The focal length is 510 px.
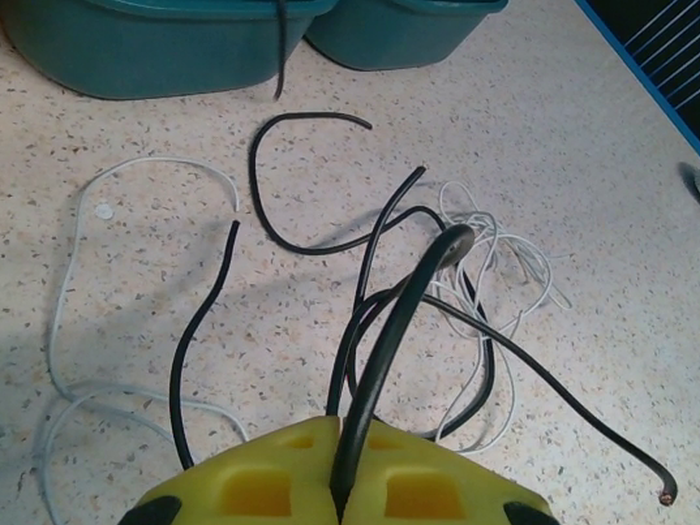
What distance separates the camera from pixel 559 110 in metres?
0.470

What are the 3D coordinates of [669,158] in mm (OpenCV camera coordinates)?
(338, -111, 543)

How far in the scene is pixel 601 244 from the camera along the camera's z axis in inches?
15.17

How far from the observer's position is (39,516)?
147mm

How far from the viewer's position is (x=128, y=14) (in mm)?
184

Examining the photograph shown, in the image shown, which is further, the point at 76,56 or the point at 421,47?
the point at 421,47

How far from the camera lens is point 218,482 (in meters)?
0.067

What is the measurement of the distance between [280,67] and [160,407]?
0.185m

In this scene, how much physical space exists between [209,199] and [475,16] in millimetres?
222

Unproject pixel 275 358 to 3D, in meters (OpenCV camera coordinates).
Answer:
(-0.031, 0.040, 0.210)

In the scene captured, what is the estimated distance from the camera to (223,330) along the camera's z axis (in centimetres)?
20.5

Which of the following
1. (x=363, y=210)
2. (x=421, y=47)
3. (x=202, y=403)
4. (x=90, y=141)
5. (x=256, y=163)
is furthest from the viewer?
(x=421, y=47)

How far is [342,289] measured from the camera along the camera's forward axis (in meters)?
0.245

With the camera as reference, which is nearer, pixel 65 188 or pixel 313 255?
pixel 65 188

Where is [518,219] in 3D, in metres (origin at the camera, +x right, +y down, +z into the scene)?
(0.114, -0.029, 0.347)

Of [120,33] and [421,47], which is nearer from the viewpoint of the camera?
[120,33]

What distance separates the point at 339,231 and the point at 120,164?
0.108 m

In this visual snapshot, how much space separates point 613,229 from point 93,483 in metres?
0.394

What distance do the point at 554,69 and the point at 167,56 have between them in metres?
0.424

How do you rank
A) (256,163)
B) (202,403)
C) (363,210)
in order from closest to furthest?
(202,403) → (256,163) → (363,210)

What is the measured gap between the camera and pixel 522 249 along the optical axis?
332mm

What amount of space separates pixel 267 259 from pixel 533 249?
19.0 cm

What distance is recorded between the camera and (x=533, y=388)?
274mm
